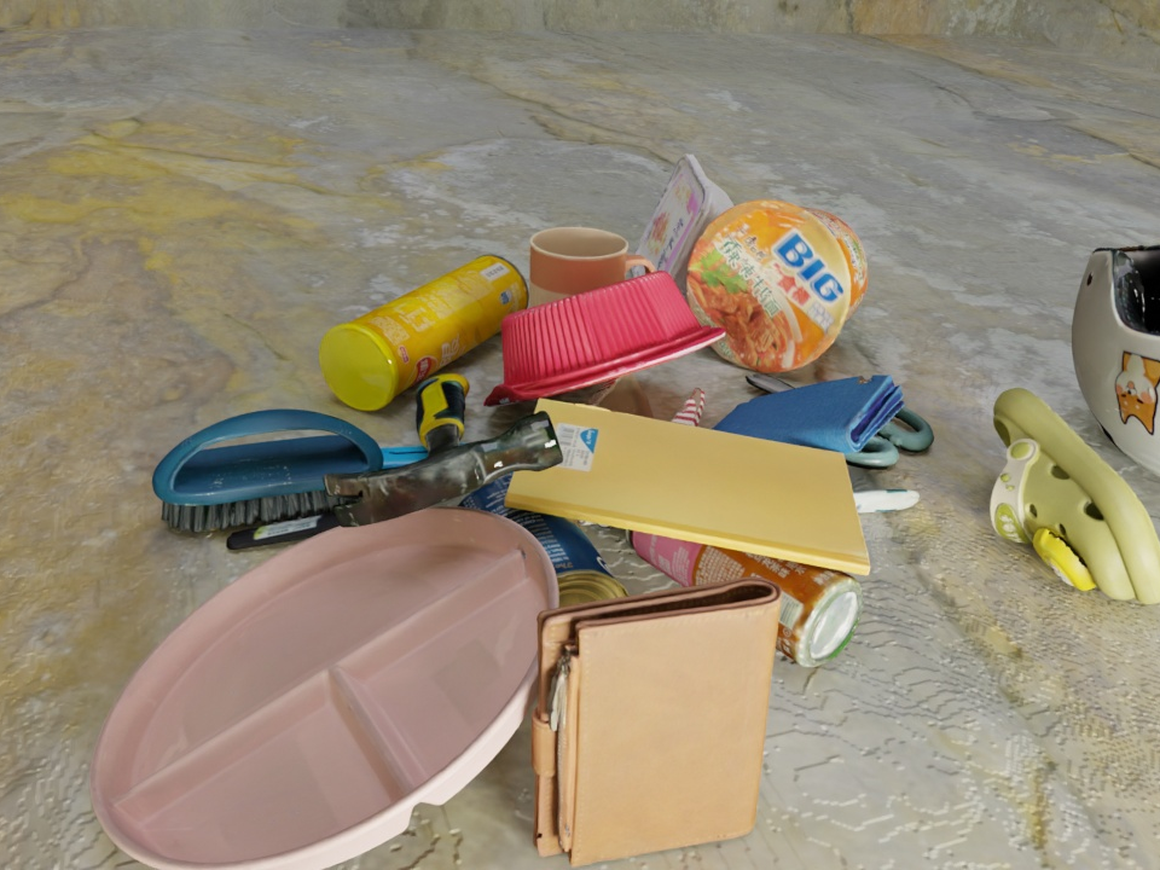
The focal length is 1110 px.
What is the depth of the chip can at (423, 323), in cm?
93.4
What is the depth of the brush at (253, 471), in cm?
71.5
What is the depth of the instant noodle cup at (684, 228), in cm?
111.2
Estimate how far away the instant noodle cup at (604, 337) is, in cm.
85.0
